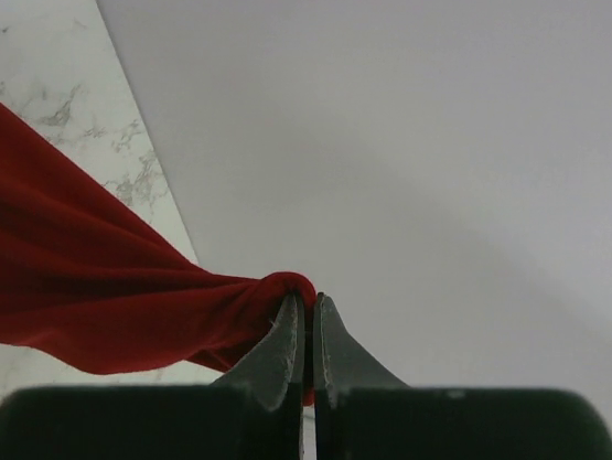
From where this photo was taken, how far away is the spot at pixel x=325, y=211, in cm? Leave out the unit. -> 43.1
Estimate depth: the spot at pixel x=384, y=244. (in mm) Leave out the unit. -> 426
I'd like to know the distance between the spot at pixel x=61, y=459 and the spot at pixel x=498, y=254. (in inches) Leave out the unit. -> 15.6
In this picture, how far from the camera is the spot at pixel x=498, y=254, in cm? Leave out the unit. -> 37.8
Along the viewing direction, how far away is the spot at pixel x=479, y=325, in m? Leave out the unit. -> 0.439
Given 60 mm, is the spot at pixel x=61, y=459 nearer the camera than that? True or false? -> True
